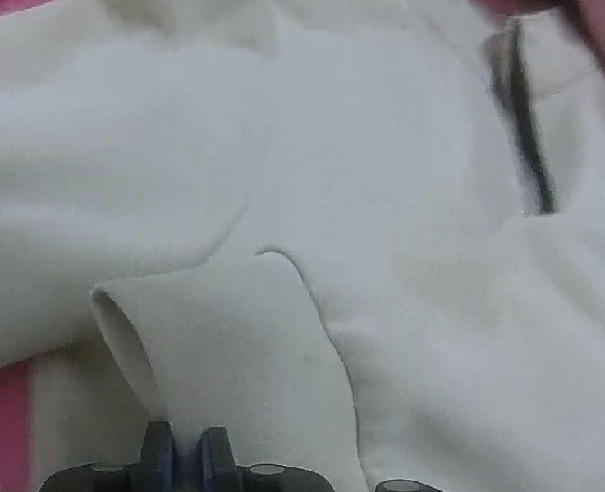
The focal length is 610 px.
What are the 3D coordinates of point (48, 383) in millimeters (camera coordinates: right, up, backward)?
(-80, -43, -176)

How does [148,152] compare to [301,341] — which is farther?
[148,152]

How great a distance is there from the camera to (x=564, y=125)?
0.373 m

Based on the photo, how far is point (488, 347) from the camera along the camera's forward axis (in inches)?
9.84

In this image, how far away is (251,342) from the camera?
0.538 feet

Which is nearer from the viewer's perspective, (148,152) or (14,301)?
(14,301)

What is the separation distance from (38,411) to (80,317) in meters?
0.033

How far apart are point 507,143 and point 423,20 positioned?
0.093 meters

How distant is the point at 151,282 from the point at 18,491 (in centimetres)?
7.6

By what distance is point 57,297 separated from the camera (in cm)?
17.9

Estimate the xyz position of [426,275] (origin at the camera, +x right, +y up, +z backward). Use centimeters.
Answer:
(5.3, -1.2, -25.7)

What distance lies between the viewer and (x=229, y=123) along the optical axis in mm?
255

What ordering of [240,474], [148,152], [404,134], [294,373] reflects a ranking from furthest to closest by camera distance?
[404,134] → [148,152] → [294,373] → [240,474]

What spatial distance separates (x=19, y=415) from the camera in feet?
0.553

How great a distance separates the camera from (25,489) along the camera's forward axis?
15.7cm

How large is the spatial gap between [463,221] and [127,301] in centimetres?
18.7

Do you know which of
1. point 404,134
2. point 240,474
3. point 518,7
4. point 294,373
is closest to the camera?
point 240,474

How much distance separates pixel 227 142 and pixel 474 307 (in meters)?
0.128

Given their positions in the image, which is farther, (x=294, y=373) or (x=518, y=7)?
(x=518, y=7)

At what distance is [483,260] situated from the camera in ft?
0.923

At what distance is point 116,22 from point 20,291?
0.142 m

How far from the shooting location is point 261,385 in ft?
0.521

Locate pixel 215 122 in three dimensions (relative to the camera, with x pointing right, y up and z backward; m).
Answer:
(-0.036, 0.052, -0.252)
